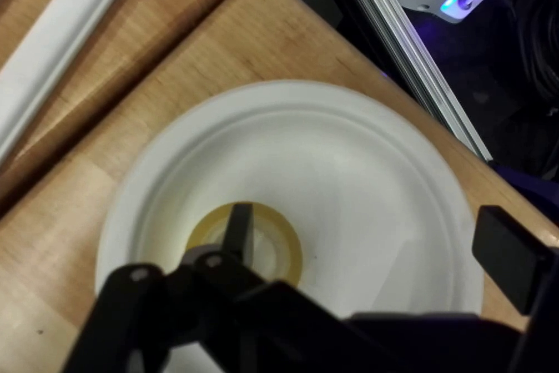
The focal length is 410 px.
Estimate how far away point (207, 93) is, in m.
0.188
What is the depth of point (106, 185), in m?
0.173
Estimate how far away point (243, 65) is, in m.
0.193
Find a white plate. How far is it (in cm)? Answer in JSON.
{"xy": [367, 218], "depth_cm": 18.2}
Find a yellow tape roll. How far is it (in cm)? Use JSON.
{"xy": [291, 250], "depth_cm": 17.2}
